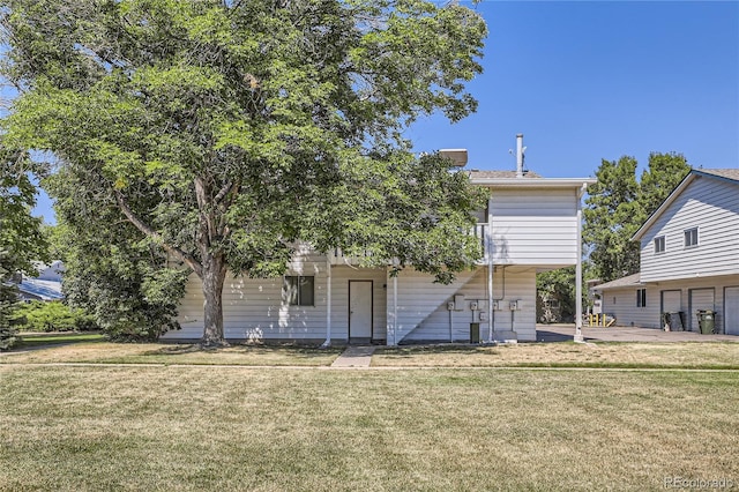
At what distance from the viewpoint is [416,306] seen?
57.0ft

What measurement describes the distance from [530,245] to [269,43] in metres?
9.16

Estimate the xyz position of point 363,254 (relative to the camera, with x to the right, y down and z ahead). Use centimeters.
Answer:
(-14, 19, 1226)

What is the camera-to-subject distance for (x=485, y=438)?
19.5ft

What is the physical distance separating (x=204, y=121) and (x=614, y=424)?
31.0ft

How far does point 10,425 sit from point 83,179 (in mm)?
8624

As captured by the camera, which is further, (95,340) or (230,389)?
(95,340)

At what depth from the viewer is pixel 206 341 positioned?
15.2 m

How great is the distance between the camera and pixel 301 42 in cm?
1259

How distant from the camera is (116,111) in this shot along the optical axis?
1184 cm

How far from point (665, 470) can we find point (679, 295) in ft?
78.2

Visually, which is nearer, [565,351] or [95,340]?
[565,351]

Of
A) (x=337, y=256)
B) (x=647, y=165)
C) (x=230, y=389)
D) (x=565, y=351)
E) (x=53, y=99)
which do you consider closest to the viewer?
(x=230, y=389)

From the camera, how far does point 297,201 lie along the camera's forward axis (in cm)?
1287

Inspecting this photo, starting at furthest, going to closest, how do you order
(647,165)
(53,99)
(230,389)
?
(647,165) → (53,99) → (230,389)

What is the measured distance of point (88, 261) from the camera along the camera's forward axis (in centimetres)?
1609

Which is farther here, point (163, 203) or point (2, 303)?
point (2, 303)

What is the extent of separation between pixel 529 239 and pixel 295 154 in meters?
7.62

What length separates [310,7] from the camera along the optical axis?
12.9 m

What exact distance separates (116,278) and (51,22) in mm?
7106

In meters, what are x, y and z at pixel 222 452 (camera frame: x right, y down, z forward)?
(-1.40, 1.96, 5.45)

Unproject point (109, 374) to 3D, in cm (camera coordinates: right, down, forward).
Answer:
(-460, 228, 1014)

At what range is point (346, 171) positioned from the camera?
39.6 ft
